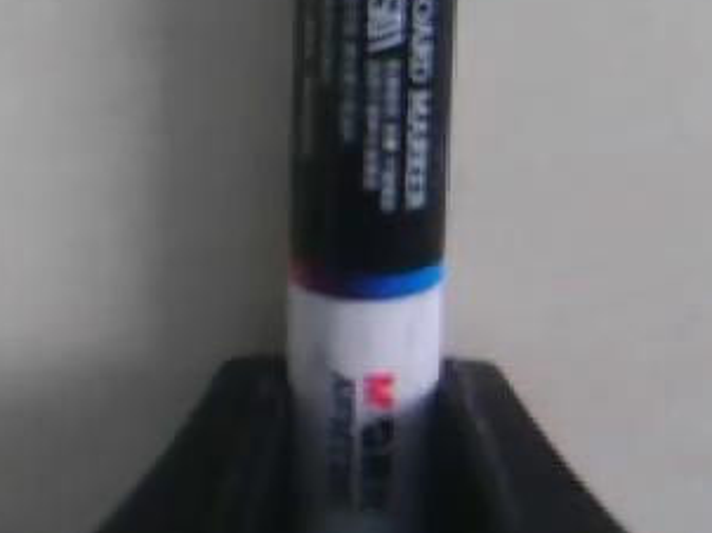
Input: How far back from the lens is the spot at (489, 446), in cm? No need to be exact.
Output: It's 10 centimeters away.
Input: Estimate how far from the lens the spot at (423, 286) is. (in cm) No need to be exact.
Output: The depth is 10 centimeters.
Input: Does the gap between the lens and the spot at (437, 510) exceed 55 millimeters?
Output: yes
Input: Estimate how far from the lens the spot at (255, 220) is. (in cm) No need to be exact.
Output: About 12 centimeters.
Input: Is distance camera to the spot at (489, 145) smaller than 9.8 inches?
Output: yes
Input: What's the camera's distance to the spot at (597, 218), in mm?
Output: It's about 119 millimeters away.
